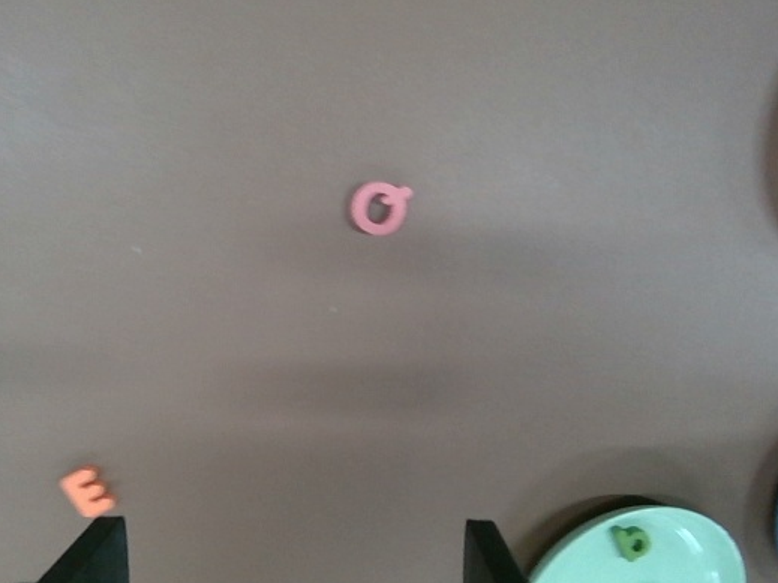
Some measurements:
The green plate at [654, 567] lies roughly 17 in from the fingertips.
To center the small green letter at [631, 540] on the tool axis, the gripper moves 10 in right and 5 in down.
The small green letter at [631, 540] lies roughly 15 in from the fingertips.
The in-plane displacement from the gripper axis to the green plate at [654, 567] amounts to 11 in right and 6 in down.
